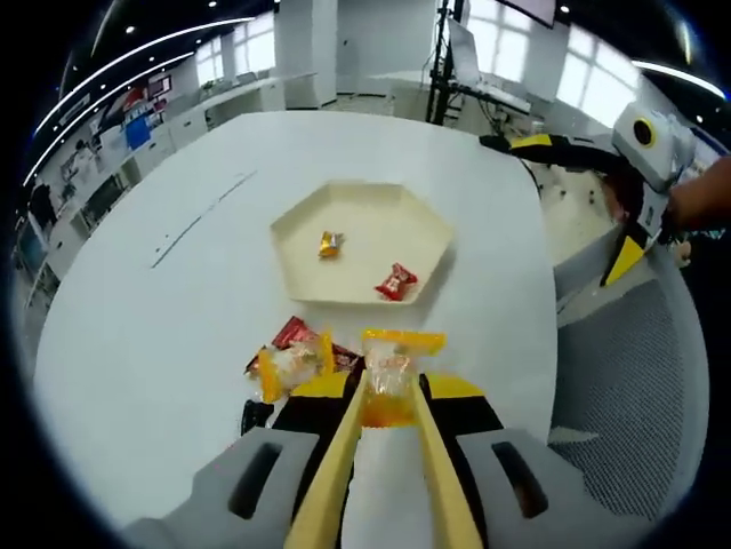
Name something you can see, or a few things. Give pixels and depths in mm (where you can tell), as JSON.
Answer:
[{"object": "yellow-wrapped snack", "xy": [393, 366], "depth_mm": 127}, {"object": "white table", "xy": [137, 309]}, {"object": "small gold candy", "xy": [329, 243], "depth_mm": 277}, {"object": "cream hexagonal tray", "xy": [303, 269], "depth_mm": 268}, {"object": "grey mesh chair", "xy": [640, 400]}, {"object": "red candy", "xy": [395, 280], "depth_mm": 242}]

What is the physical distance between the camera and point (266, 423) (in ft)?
0.53

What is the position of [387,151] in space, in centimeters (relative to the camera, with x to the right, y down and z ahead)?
(0.8, -26.0, 48.3)

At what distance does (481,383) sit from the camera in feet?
0.65

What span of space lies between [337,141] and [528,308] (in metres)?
0.53

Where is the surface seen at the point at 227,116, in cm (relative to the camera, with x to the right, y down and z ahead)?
(-206.0, -203.6, 219.1)

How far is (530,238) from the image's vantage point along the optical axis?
0.33 metres

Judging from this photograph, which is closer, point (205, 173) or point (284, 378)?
point (284, 378)

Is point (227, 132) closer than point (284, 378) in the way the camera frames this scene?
No

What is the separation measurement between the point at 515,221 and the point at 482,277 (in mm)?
153

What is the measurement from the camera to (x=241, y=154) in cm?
49.3

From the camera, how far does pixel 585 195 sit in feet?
6.80

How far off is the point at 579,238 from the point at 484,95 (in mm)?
1687

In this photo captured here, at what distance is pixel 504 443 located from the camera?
0.05 m

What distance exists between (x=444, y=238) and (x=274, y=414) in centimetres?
26.2

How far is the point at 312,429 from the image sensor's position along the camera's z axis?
63mm

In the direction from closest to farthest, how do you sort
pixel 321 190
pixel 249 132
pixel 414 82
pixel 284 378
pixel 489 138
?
pixel 284 378 → pixel 321 190 → pixel 489 138 → pixel 249 132 → pixel 414 82

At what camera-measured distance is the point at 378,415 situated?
0.349 feet
